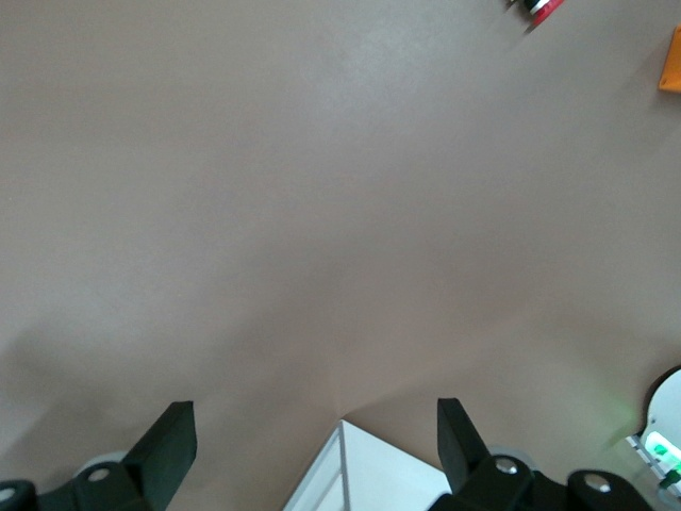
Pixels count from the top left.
> Find the distance between the point at (237, 158) and the camera.
~49.2 cm
> Find the distance between the point at (137, 377) and the camera.
~54.5 cm
> Find the distance between the point at (634, 97) and the camera.
~49.8 cm
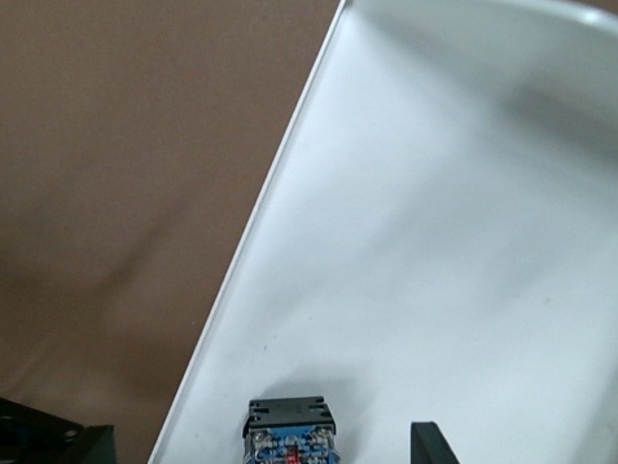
> Find the distance between the point at (34, 99) and the camera.
~27.9 cm
> Find the distance between the point at (557, 44) and the camera.
~18.8 cm
> Find the distance between the point at (267, 325) and the camera.
~26.3 cm
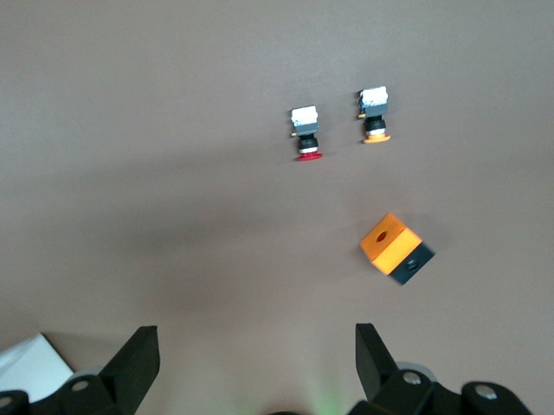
> Find the distance between the point at (310, 347) and the camera.
~62.1 cm
> Find the distance between the point at (299, 251) and the camera.
~56.3 cm
> Find the distance between the point at (337, 108) and the camera.
~49.6 cm
